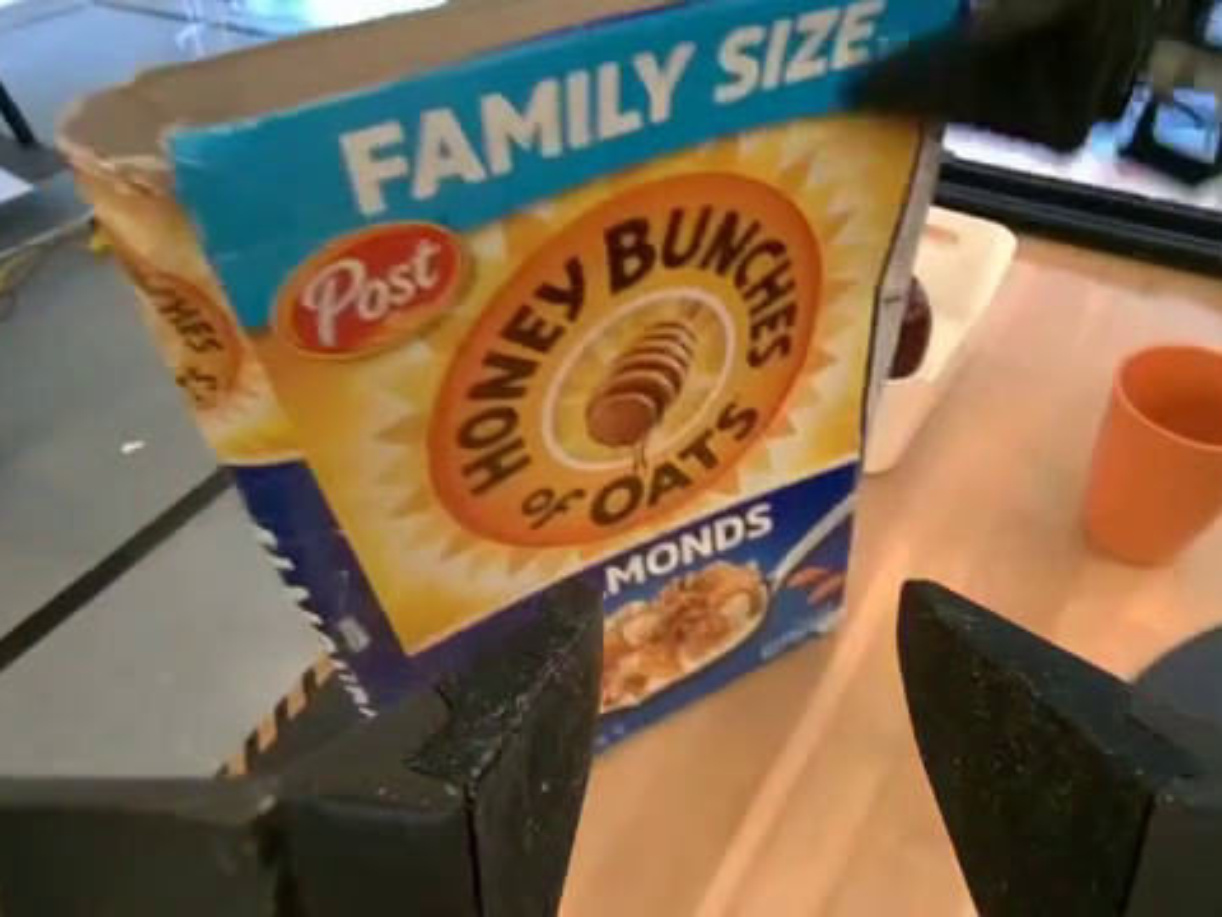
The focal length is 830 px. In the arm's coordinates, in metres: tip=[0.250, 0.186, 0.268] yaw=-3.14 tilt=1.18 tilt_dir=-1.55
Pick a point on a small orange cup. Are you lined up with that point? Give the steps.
Small orange cup: at (1200, 411)
Spot straight below the gripper: below the picture
Offset right in the picture ≈ 0.259 m
Offset up in the picture ≈ 0.272 m
Picture right, in the arm's axes = (cos(yaw), sin(yaw)) = (cos(-3.14), sin(-3.14)) = (-1.000, -0.002)
Picture up, in the arm's axes = (-sin(yaw), cos(yaw)) = (0.002, -1.000)
Move = offset right · picture right + offset up · picture up = 0.259 · (-1.000, -0.002) + 0.272 · (0.002, -1.000) = (-0.258, -0.273) m
Goal = tip + move = (0.250, 0.186) + (-0.258, -0.273) = (-0.008, -0.087) m
Length of the move = √((-0.258)² + (-0.273)²) = 0.376 m
Lined up (within 0.02 m)? 0.376 ≥ 0.02, so no
